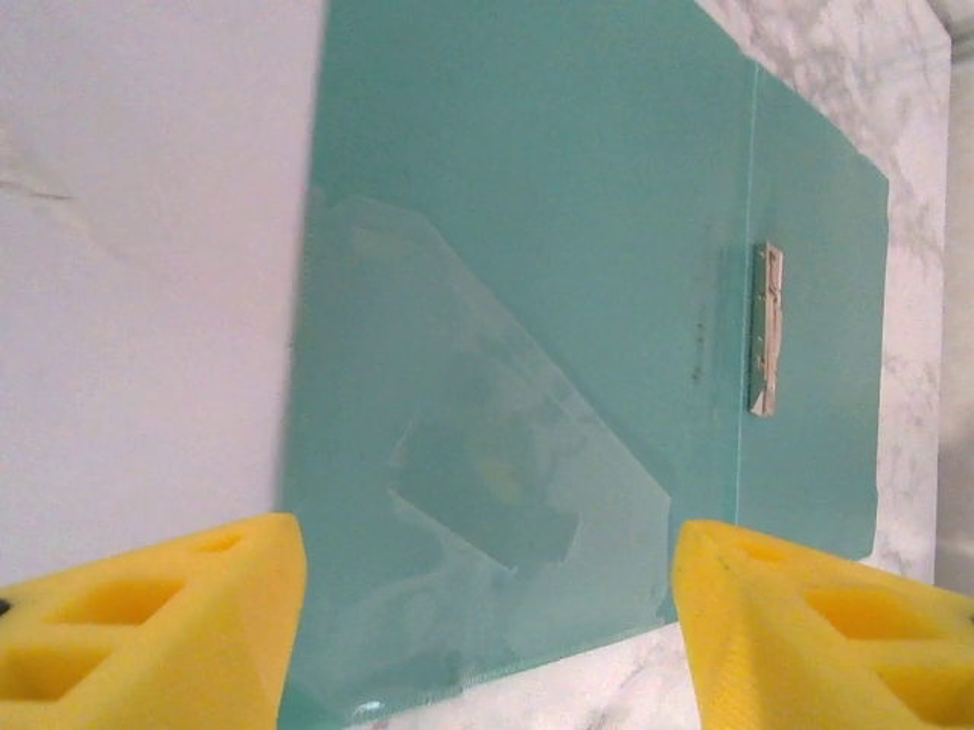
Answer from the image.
For the jaws to reach the folder, they need to travel 0.4 inches right, 0.2 inches up and 6.1 inches forward.
Of the file sheet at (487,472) and the dull metal clip, the fingertips are closer to the file sheet.
